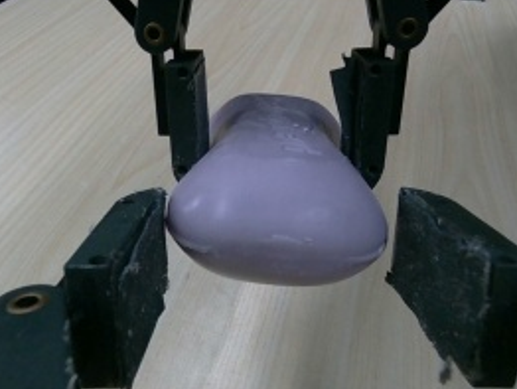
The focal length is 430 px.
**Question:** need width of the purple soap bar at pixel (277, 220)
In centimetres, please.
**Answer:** 4.8 cm

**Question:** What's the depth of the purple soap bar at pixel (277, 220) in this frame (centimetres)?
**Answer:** 9.8 cm

